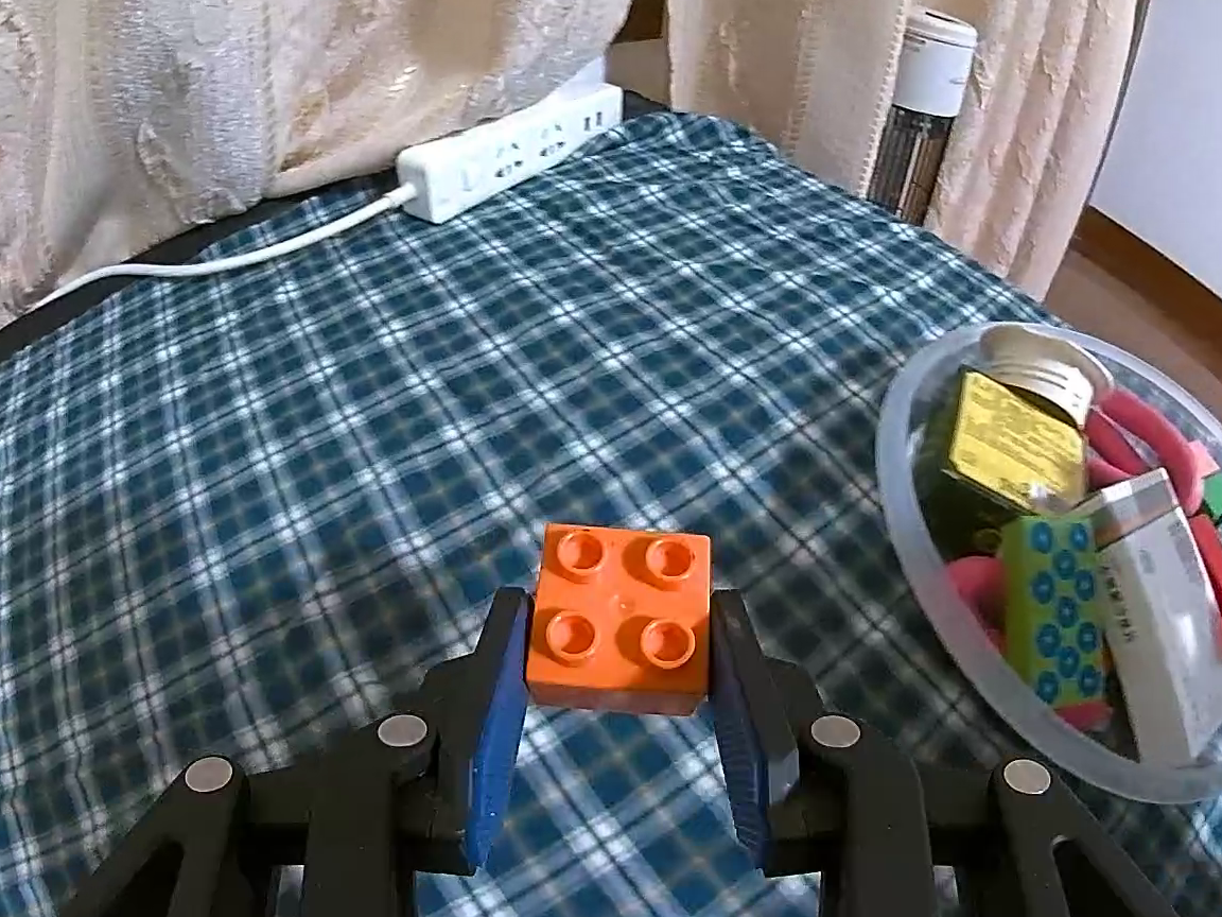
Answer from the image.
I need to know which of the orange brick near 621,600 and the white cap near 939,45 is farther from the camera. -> That would be the white cap.
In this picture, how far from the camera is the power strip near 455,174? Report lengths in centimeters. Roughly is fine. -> I'd say 36 centimeters.
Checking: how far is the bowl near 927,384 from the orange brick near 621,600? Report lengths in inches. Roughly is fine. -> It comes to 7 inches.
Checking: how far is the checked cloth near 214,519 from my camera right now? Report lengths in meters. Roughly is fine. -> Approximately 0.22 meters.
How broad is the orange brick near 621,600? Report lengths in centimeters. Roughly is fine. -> Around 3 centimeters, I'd say.
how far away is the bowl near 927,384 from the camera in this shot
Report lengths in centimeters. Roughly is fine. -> The depth is 24 centimeters.
